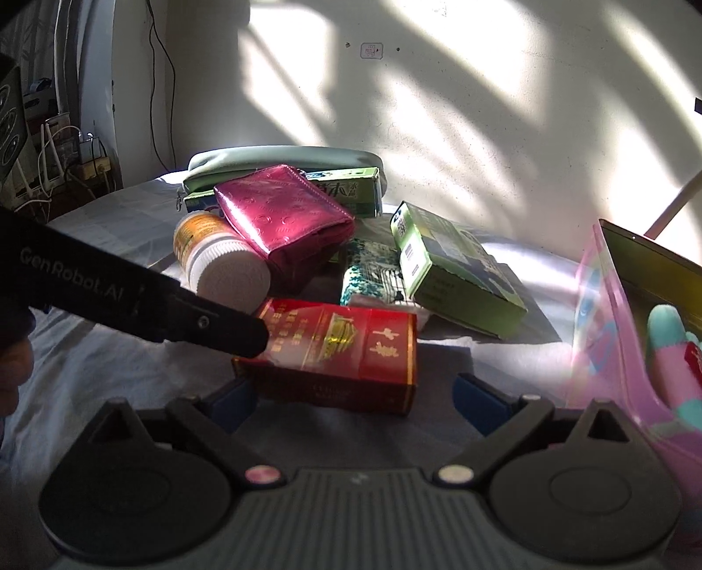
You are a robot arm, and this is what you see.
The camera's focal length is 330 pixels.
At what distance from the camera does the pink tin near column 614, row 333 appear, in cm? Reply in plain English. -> The camera sees the pink tin near column 614, row 333 at a depth of 11.6 cm.
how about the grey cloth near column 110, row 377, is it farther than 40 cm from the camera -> nope
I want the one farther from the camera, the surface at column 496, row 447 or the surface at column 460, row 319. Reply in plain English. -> Of the surface at column 496, row 447 and the surface at column 460, row 319, the one sitting further away is the surface at column 460, row 319.
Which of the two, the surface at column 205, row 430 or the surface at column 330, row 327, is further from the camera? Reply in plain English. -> Between the surface at column 205, row 430 and the surface at column 330, row 327, the greater distance from the camera belongs to the surface at column 330, row 327.
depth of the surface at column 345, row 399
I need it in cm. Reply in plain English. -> From where the picture was taken, the surface at column 345, row 399 is about 14.7 cm away.
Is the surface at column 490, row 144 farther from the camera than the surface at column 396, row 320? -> yep
